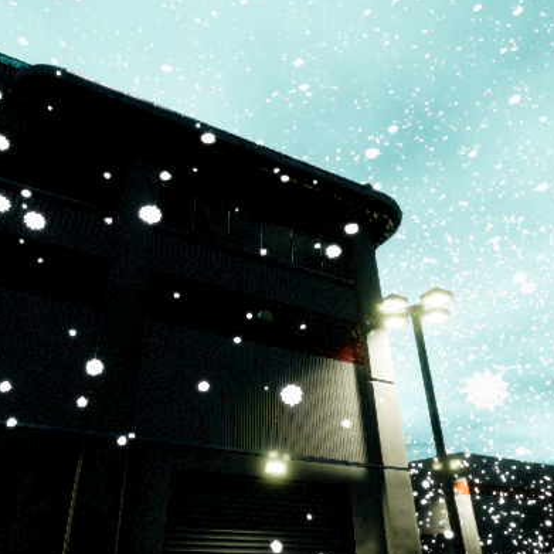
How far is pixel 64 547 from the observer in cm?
776

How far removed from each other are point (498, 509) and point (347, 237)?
3651cm

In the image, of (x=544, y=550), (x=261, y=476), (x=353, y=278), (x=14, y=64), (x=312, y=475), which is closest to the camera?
(x=261, y=476)

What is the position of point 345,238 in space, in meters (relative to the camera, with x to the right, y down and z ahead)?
(2.30, -1.28, 16.64)

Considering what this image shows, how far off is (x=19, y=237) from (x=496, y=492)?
149ft

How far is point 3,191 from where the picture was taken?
1068 cm

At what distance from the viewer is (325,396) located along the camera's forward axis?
12860mm

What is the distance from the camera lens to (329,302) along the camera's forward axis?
14.7 meters

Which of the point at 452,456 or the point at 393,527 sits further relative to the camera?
the point at 452,456

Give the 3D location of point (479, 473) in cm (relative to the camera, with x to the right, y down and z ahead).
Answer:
(1783, 1775, 4171)

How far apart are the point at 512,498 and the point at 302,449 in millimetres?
40035

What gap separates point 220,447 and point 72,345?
4149 mm

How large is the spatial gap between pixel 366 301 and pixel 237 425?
6466mm

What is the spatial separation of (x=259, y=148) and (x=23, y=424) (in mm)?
10218

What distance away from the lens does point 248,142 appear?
14.3 m

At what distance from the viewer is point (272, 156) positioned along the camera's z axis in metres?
14.6

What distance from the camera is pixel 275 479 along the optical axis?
1108 centimetres

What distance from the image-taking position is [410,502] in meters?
12.4

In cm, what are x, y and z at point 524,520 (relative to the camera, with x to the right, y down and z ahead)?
(2184, 2191, 4185)

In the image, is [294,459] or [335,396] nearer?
[294,459]

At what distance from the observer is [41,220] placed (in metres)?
3.88

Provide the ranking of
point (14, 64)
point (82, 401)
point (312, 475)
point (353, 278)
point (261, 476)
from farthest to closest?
point (353, 278)
point (14, 64)
point (312, 475)
point (261, 476)
point (82, 401)
